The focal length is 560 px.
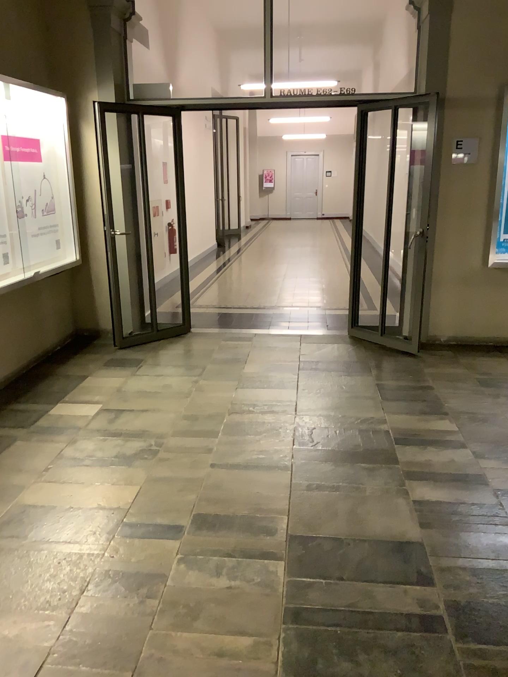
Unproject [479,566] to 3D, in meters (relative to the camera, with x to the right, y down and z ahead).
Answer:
(0.90, 0.94, 2.25)

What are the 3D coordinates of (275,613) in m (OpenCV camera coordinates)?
(0.08, 1.02, 2.03)

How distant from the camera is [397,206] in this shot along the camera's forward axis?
15.6 feet

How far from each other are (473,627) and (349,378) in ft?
8.06

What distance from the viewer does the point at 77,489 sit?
9.32ft

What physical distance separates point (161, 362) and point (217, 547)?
2447 mm

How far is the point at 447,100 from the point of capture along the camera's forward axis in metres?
4.86

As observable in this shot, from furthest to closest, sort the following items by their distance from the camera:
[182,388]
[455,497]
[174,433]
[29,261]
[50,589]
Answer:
[29,261], [182,388], [174,433], [455,497], [50,589]

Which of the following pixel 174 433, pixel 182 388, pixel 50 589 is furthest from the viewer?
pixel 182 388

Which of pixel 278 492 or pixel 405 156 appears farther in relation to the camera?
pixel 405 156

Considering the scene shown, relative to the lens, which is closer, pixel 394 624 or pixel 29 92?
pixel 394 624

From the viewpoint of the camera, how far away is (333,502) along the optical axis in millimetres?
2703

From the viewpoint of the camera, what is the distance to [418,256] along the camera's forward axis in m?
4.68

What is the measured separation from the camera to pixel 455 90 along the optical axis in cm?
482

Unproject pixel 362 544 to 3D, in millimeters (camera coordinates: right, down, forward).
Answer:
(466, 909, 2391)

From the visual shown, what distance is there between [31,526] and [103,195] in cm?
305

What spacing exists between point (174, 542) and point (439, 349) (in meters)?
3.33

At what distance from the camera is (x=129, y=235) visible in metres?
4.98

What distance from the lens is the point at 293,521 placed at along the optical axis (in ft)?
8.41

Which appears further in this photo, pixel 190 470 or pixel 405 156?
pixel 405 156

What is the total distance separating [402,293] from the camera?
4789mm

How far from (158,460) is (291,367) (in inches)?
66.2

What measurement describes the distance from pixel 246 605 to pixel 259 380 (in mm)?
2294
